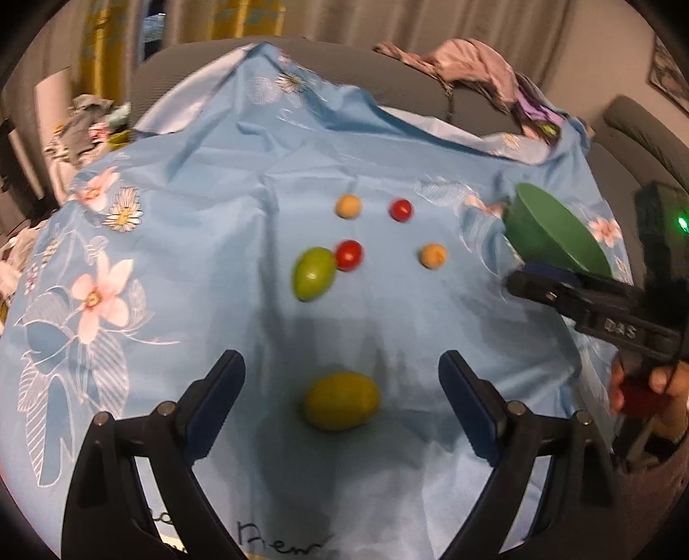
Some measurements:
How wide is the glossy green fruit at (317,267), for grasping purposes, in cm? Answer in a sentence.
For the glossy green fruit at (317,267), the width is 3.3 cm.

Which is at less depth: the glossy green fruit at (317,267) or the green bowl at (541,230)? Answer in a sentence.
Comparing how far the glossy green fruit at (317,267) and the green bowl at (541,230) are from the camera, the nearer is the glossy green fruit.

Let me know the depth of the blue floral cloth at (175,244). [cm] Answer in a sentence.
Along the camera's viewing axis, the blue floral cloth at (175,244) is 20.8 cm out.

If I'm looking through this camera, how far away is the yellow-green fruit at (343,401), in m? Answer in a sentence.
The z-distance from the camera to the yellow-green fruit at (343,401) is 0.133 m.

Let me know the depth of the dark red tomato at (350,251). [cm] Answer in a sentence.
From the viewpoint of this photo, the dark red tomato at (350,251) is 22.6 cm away.

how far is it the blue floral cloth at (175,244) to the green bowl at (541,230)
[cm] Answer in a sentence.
The real-world distance between the blue floral cloth at (175,244) and the green bowl at (541,230) is approximately 38.6 cm.

